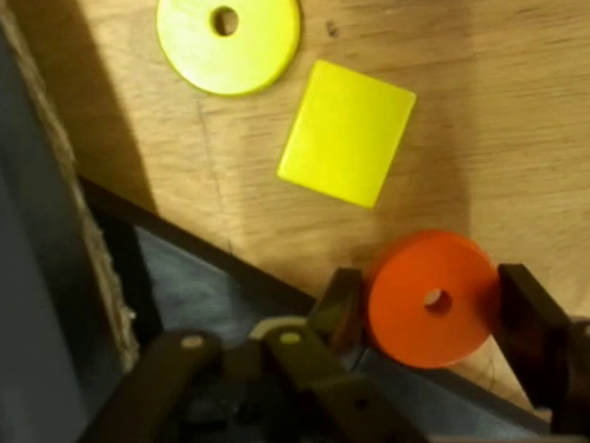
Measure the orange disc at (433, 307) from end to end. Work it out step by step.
Physical size ≈ 3.6 cm
Edges: (433, 230), (433, 368)
Size in the image = 368 − 230 = 138 px
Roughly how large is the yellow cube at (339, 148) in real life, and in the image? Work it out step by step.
Physical size ≈ 3.2 cm
Edges: (323, 194), (367, 75)
Size in the image = √((367 − 323)² + (194 − 75)²) = 127 px
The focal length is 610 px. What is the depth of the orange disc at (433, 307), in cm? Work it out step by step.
Depth = focal length × physical size ÷ size in the image = 610 × 3.6 ÷ 138 = 15.9 cm
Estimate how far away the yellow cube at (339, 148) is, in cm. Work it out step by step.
Depth = focal length × physical size ÷ size in the image = 610 × 3.2 ÷ 127 = 15.4 cm
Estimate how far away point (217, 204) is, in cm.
17.9
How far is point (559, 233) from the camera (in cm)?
18.3
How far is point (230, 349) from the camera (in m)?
0.120
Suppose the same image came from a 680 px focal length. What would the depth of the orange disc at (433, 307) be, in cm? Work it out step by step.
Depth = focal length × physical size ÷ size in the image = 680 × 3.6 ÷ 138 = 17.7 cm
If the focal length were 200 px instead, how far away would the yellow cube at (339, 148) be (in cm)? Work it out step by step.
Depth = focal length × physical size ÷ size in the image = 200 × 3.2 ÷ 127 = 5.0 cm
